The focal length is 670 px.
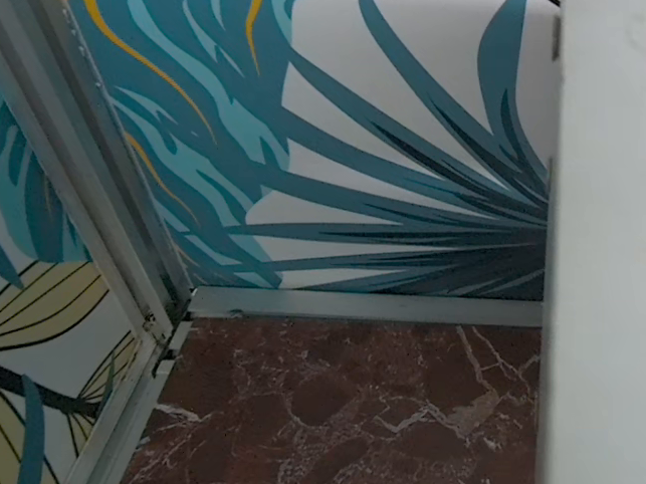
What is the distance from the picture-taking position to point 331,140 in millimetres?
445

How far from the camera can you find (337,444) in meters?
0.450

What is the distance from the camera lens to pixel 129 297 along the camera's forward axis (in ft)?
1.827

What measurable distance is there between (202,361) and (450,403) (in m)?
0.166

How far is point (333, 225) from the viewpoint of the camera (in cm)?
49.9

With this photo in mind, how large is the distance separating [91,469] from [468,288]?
0.847ft

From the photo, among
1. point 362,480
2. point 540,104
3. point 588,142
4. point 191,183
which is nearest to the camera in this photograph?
point 588,142

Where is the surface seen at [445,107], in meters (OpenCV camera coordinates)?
(0.071, -0.075, 0.403)

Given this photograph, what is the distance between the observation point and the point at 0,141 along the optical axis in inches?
17.67

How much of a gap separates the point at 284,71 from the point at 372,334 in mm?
180

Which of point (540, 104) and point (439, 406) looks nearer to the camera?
point (540, 104)

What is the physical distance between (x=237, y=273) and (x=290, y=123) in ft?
0.495

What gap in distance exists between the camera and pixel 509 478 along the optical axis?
1.337 feet

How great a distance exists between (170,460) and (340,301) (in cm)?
13.8

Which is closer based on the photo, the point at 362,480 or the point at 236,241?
the point at 362,480

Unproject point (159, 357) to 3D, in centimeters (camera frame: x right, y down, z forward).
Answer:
(-10.2, 7.2, 55.5)

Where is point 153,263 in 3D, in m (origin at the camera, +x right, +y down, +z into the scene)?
(-0.105, 0.011, 0.540)

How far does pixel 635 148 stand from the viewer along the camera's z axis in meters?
0.060

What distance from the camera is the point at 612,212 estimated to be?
0.057 metres

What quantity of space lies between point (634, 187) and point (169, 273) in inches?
20.26

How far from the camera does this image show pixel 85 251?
526mm

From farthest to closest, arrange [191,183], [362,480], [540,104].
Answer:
[191,183] > [362,480] > [540,104]

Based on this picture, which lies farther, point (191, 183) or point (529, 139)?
point (191, 183)
